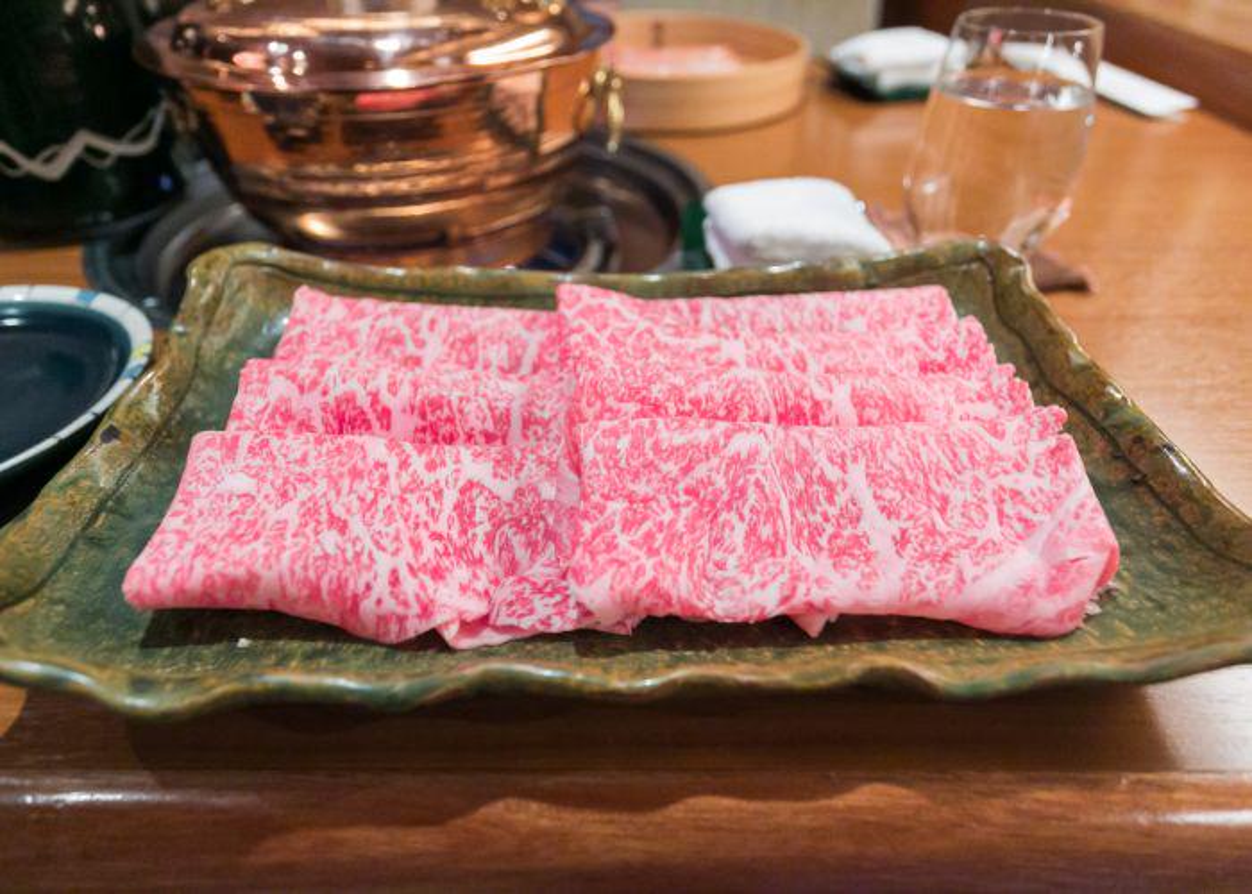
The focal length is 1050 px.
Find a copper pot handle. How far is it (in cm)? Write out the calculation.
Pixel: (603, 102)
Opposite edges: (598, 68), (610, 151)
Size in pixels = sqrt((610 - 598)^2 + (151 - 68)^2) = 84 px
Real size ≈ 3.8 cm
Distance from the camera = focal length * real size / size in pixels = 1050 * 3.8 / 84 = 47.5 cm
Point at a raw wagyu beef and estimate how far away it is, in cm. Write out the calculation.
Pixel: (632, 472)
Opposite edges: (188, 472), (1082, 472)
Size in pixels = 1082 - 188 = 894 px
Real size ≈ 27.4 cm
Distance from the camera = focal length * real size / size in pixels = 1050 * 27.4 / 894 = 32.2 cm
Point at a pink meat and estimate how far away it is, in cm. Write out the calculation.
Pixel: (843, 521)
Opposite edges: (580, 515), (1111, 531)
Size in pixels = sqrt((1111 - 580)^2 + (531 - 515)^2) = 531 px
Real size ≈ 15.7 cm
Distance from the camera = focal length * real size / size in pixels = 1050 * 15.7 / 531 = 31.0 cm
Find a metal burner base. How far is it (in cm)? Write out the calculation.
Pixel: (571, 236)
Opposite edges: (83, 258), (700, 199)
Size in pixels = sqrt((700 - 83)^2 + (258 - 199)^2) = 620 px
Real size ≈ 31.3 cm
Distance from the camera = focal length * real size / size in pixels = 1050 * 31.3 / 620 = 53.0 cm
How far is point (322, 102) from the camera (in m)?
0.406
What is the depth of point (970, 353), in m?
0.370
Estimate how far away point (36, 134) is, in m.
0.468
